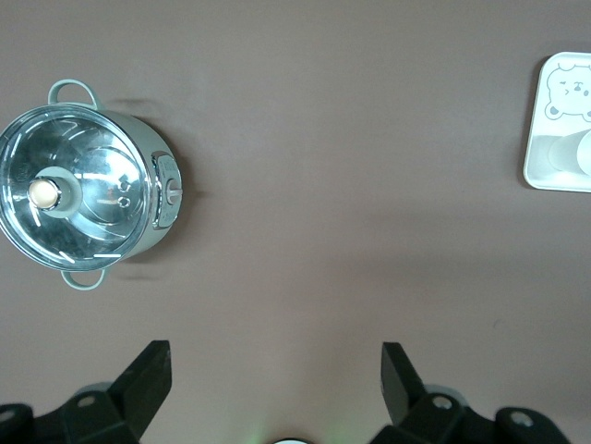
Query: Checking: how far is the spot at pixel (x=390, y=289) from my camera right now? Give it in mm. Tell me briefly.
Result: It's roughly 660 mm from the lens.
Query: Which lies at a shorter distance from the camera: the tray at (x=560, y=120) or the spot at pixel (x=399, y=353)? Tell me briefly.
Result: It looks like the spot at pixel (x=399, y=353) is nearer.
Query: What's the camera depth reading for the spot at pixel (x=244, y=135)? Give it in mm. Tell me briefly.
Result: Its depth is about 624 mm.
Query: So how far away from us is the spot at pixel (x=197, y=157) in this picture? Give it in mm. Tell me briefly.
Result: Depth: 633 mm.
